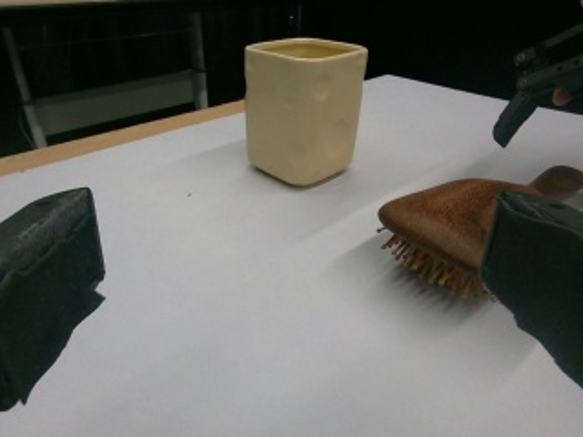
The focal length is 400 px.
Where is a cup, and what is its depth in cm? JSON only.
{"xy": [305, 71], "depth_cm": 29.0}
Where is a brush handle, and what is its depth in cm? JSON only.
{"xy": [563, 179], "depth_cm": 33.5}
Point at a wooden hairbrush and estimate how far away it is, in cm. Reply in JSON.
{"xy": [436, 219], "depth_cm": 23.6}
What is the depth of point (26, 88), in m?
1.43
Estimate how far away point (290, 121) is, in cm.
31.7
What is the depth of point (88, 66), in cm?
167.8
